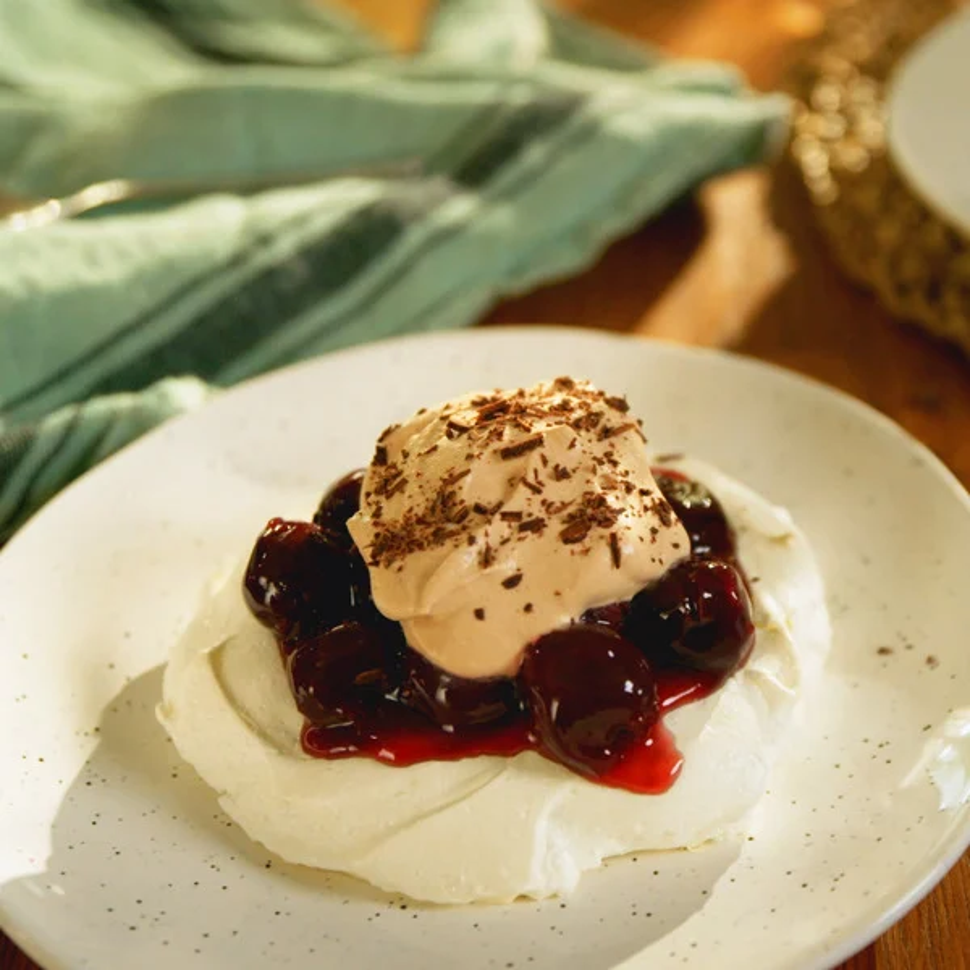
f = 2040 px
Input: Across, is the dessert bigger than 10 inches? Reply YES or NO.
Output: NO.
Input: gripper aperture needed for the dark cherry at pixel (x=589, y=697)? Tell me briefly.
Output: The dark cherry at pixel (x=589, y=697): about 0.9 inches.
Input: Would you mind estimating how wide the whipped cream at pixel (x=493, y=796) is? Tell me briefly.
Output: Around 4.0 inches, I'd say.
Input: Work out how far the whipped cream at pixel (x=493, y=796) is from the camera's viewpoint. Tell me briefly.
Output: Maybe 13.3 inches.
